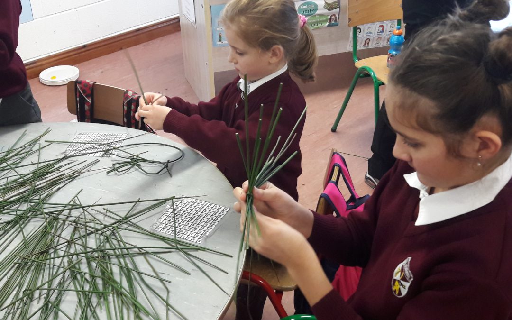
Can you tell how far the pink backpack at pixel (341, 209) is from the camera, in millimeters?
1619 mm
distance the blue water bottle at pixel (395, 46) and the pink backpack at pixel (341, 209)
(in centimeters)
120.0 cm
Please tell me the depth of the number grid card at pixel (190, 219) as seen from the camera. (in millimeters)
1471 mm
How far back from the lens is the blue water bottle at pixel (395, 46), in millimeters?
2654 mm
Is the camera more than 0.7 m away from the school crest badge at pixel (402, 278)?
yes
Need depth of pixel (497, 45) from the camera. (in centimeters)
115.6 cm
